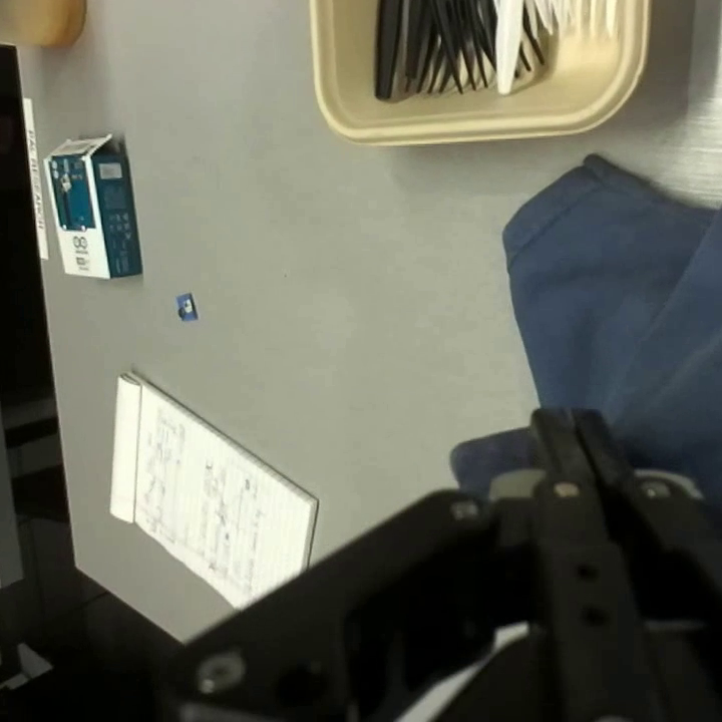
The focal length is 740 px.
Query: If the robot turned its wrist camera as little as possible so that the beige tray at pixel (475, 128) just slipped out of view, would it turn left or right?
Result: Left.
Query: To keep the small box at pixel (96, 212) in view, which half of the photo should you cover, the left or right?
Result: Right.
